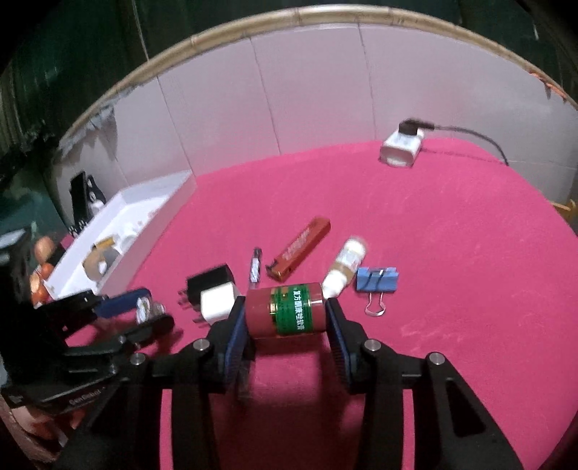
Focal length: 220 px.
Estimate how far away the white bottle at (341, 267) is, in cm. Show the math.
True size: about 1.9 cm
Edges: (333, 263), (354, 275)
Apparent size = sqrt((354 - 333)^2 + (275 - 263)^2) = 24 px
Distance = focal length * true size / apparent size = 220 * 1.9 / 24 = 17.4 cm
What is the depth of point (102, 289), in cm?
18.5
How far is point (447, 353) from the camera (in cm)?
10.9
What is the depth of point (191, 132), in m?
0.376
